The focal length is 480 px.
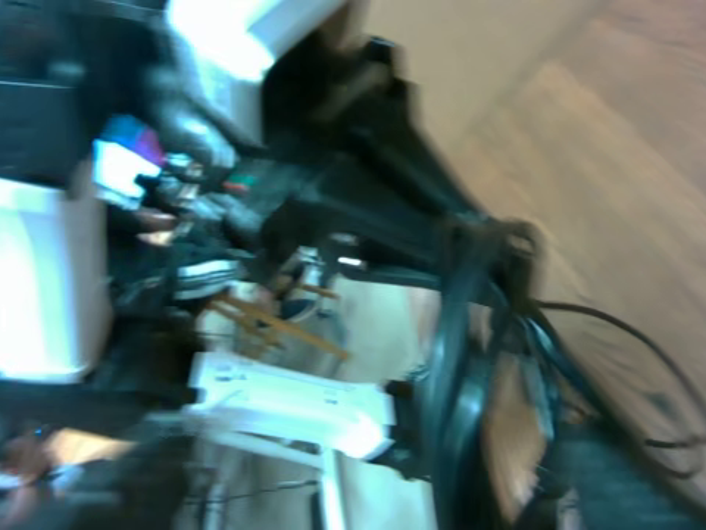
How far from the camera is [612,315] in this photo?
0.522 metres

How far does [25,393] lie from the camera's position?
0.349m

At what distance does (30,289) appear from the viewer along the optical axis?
283 mm

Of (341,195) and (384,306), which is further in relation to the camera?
(384,306)

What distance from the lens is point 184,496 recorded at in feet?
0.298

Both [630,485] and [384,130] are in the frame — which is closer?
[630,485]

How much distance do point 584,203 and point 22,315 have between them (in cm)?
61.3

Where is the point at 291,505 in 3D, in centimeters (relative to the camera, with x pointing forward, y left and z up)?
(203.2, 25.3, -101.2)

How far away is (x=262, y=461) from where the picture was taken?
2.365 m

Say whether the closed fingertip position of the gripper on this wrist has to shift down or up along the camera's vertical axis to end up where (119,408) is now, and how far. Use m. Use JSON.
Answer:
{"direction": "down", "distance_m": 0.073}

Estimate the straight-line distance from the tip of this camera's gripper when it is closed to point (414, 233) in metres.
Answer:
0.081

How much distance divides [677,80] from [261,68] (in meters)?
0.684

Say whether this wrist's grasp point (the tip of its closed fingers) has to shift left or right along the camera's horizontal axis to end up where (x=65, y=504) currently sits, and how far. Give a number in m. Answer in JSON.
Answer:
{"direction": "left", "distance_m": 0.045}

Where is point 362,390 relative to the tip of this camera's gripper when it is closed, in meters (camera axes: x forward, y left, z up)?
(0.379, -0.003, -0.090)

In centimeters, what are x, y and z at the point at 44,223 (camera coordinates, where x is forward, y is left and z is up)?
(24.7, 15.2, 2.1)

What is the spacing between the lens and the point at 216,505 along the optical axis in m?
2.487

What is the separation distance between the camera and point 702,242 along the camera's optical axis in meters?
0.479

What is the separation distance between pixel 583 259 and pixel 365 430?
34.8 cm

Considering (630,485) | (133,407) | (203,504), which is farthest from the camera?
(203,504)

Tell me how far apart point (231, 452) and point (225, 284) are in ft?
3.838

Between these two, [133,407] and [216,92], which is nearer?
[216,92]

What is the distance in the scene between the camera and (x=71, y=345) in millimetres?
328

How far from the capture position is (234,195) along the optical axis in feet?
0.536

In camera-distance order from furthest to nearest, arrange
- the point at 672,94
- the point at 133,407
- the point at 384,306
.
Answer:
the point at 384,306
the point at 672,94
the point at 133,407

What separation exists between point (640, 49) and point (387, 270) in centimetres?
70.9

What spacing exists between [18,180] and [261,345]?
2.181 meters

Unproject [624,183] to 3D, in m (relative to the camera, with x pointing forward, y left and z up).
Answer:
(0.587, -0.350, 0.106)
